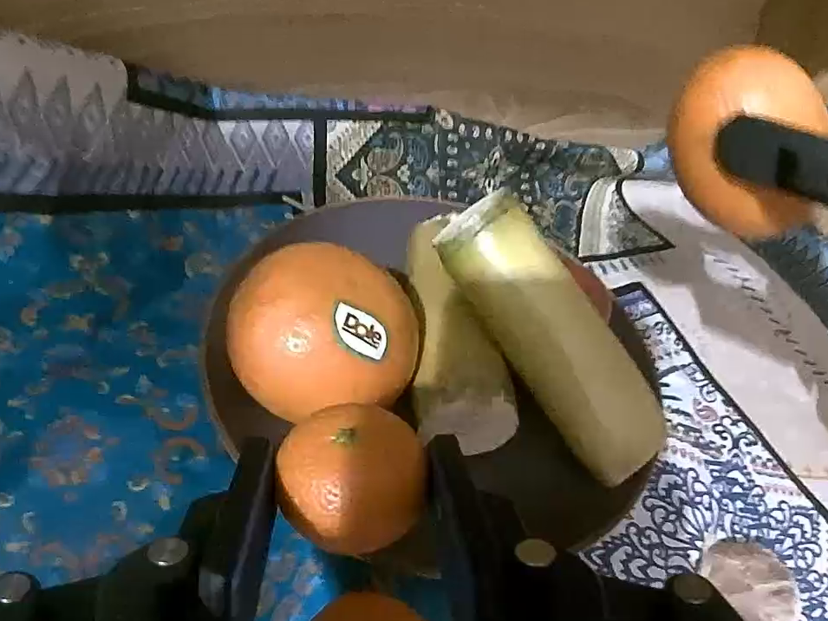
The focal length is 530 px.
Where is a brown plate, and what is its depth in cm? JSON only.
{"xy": [562, 506], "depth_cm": 17.0}
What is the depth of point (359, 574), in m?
0.159
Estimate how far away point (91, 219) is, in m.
0.189
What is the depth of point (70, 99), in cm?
16.1
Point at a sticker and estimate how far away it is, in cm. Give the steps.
Pixel: (360, 330)
Endpoints: (335, 321), (386, 344)
Span in the image = √((386 − 335)² + (344 − 321)²) = 56 px
Actual span ≈ 1.8 cm
Distance = focal length × actual span / span in the image = 530 × 1.8 / 56 = 17.0 cm
